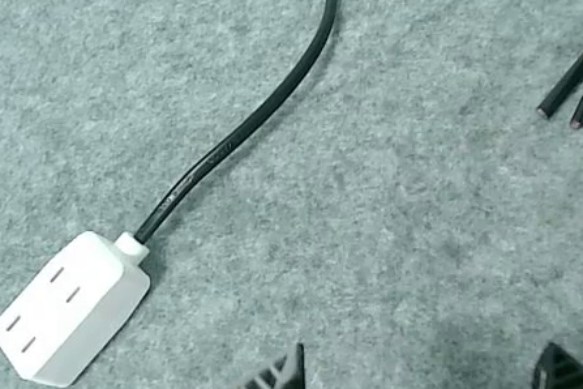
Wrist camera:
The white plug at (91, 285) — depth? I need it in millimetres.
About 196 millimetres from the camera.

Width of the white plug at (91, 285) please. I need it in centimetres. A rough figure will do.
Looks like 3 centimetres.

